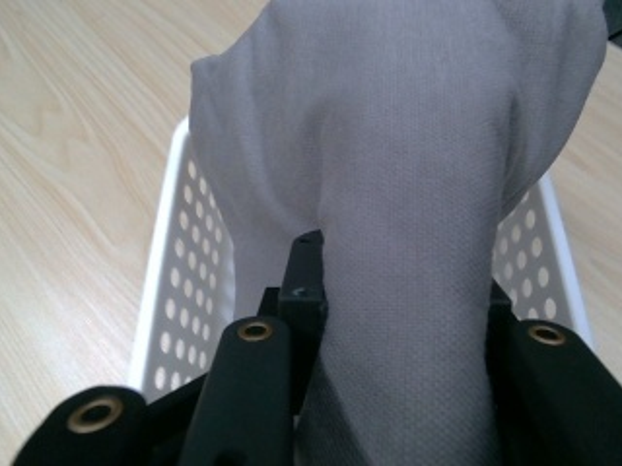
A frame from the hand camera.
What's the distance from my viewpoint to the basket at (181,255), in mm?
Estimated at 196 mm.

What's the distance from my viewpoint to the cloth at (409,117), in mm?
Estimated at 78 mm.

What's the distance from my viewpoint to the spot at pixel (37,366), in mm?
Estimated at 239 mm.

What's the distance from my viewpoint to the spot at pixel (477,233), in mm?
Estimated at 73 mm.

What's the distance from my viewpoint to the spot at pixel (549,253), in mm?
Estimated at 181 mm.

